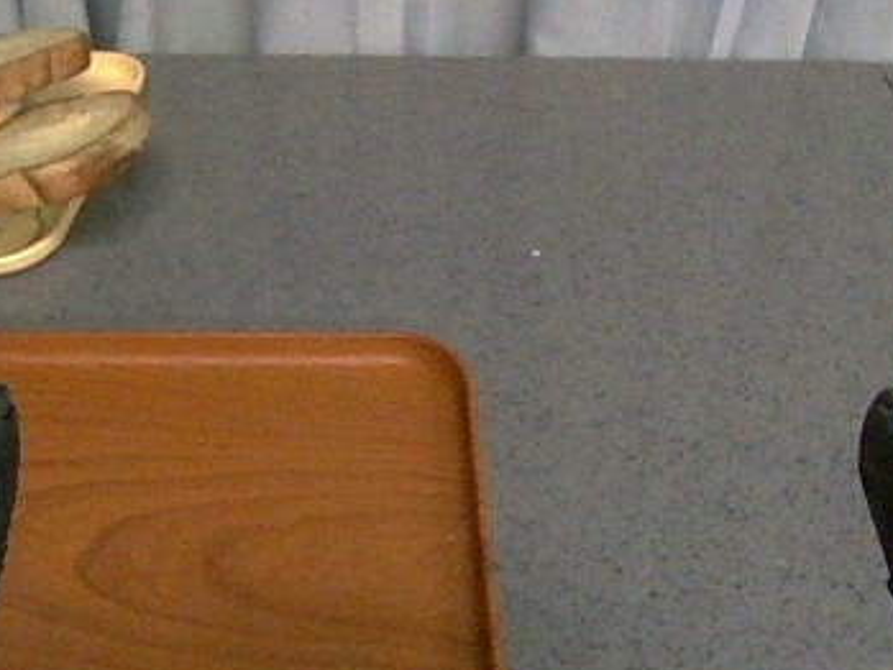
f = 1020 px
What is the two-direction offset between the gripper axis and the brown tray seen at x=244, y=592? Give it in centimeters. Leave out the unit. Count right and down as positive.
[-4.7, 22.7]
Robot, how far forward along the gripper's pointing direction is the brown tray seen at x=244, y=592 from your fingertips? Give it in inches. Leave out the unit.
6.2
